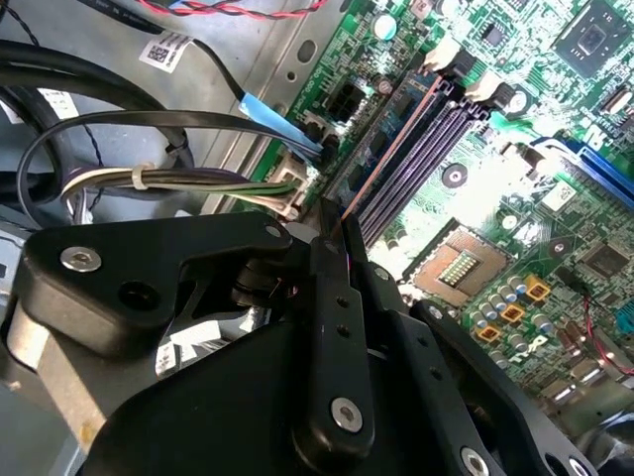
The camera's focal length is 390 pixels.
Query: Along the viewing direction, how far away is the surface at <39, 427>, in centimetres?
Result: around 16.6 centimeters
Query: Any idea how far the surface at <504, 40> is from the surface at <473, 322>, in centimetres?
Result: around 15.0 centimeters
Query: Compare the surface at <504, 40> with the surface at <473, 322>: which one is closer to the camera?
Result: the surface at <504, 40>
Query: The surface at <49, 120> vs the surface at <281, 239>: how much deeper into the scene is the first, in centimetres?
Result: around 3.0 centimeters
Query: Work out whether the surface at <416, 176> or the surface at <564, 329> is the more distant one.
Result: the surface at <564, 329>
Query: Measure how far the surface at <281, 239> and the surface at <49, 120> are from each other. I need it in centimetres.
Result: around 10.3 centimeters
